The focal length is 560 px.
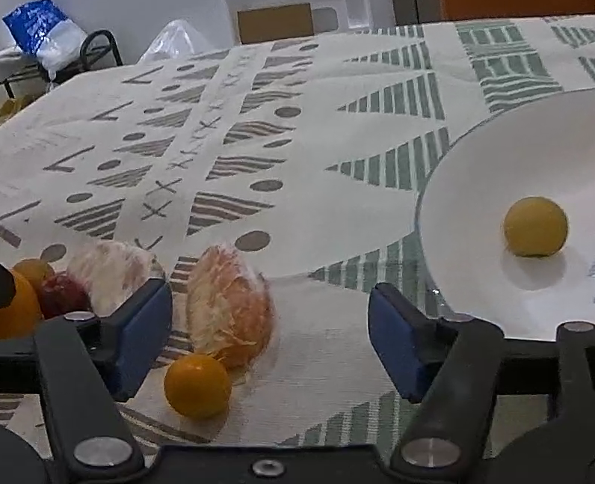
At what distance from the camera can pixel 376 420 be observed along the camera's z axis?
0.635 ft

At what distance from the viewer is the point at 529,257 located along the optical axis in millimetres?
231

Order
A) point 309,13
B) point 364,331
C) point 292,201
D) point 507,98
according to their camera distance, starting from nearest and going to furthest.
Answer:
point 364,331
point 292,201
point 507,98
point 309,13

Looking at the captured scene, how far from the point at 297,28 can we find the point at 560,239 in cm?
162.5

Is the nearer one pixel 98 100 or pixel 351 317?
pixel 351 317

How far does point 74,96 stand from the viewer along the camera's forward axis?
1.825ft

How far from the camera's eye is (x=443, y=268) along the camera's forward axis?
0.201 m

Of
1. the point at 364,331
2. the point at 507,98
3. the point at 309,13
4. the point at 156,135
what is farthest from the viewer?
the point at 309,13

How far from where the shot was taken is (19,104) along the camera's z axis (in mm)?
1963

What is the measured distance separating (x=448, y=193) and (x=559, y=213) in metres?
0.050

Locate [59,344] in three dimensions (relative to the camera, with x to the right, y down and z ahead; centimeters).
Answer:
(-3.8, 1.8, 8.5)

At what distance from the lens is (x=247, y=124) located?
0.395 meters

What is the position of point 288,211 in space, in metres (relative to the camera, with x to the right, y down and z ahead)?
(-0.005, -0.017, 0.303)

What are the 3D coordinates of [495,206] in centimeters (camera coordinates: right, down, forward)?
(9.0, -1.4, 24.4)

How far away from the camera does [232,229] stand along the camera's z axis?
302mm

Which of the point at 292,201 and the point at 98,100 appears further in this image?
the point at 98,100

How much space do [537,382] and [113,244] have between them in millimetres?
241

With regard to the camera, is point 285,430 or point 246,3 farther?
point 246,3

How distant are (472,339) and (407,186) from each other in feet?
0.704

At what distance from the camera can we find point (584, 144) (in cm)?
25.9

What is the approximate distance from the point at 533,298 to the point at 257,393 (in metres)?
0.117

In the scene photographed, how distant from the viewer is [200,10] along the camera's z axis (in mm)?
1764

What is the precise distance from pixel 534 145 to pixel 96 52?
1905mm
